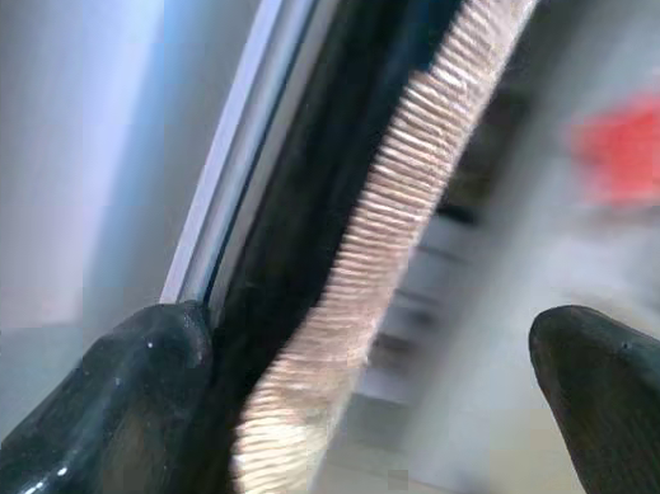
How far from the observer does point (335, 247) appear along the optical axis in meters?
0.088

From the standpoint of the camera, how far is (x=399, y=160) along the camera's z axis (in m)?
0.086

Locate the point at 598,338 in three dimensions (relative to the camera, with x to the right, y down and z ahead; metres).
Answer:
(0.042, 0.014, 0.080)

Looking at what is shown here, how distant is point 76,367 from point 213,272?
31mm

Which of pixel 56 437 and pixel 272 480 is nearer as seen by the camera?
pixel 56 437

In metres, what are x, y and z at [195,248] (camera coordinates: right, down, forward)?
(-0.026, 0.000, 0.102)

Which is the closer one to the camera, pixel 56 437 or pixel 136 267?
pixel 56 437

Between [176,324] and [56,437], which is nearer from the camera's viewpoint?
[56,437]

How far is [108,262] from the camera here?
10.1 cm

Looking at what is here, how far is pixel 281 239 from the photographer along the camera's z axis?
0.295 ft

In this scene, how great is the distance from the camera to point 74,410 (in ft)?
0.201

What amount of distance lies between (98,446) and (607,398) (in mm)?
70

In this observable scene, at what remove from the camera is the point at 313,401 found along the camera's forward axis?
9.8 cm

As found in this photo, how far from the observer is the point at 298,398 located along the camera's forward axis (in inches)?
3.75

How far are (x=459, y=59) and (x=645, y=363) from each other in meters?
0.052

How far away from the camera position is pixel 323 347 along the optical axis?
0.312 ft

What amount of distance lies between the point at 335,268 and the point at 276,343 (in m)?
0.017

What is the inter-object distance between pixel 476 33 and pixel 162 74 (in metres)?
0.054

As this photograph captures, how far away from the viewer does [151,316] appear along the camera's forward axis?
82 millimetres

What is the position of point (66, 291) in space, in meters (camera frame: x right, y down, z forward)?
(-0.052, 0.009, 0.102)

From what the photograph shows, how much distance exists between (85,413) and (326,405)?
5.0 centimetres
